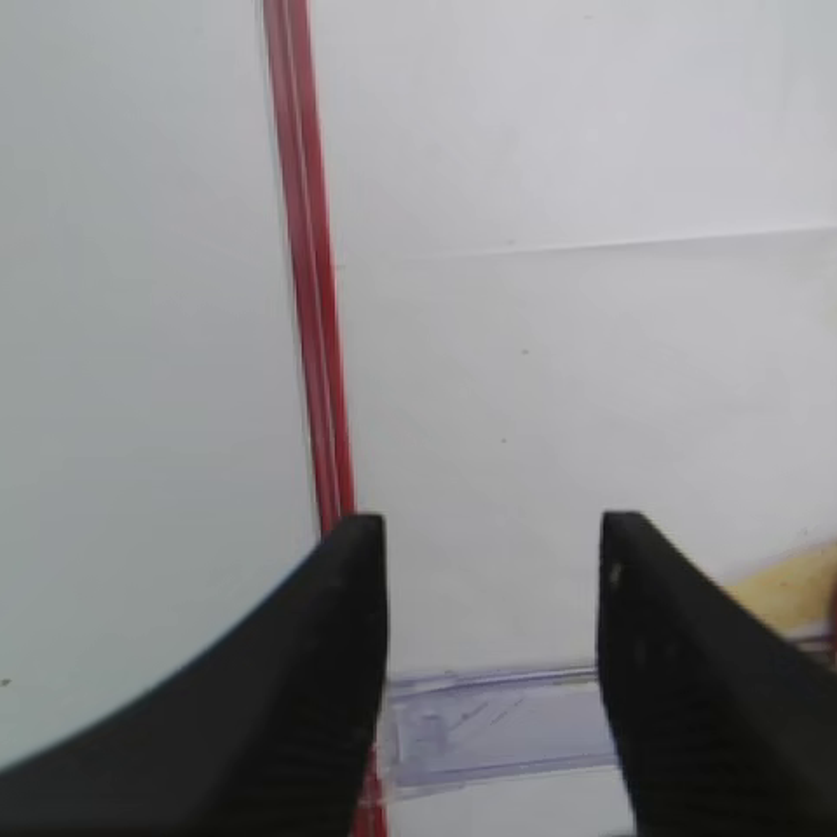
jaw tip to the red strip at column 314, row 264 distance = 12.9 centimeters
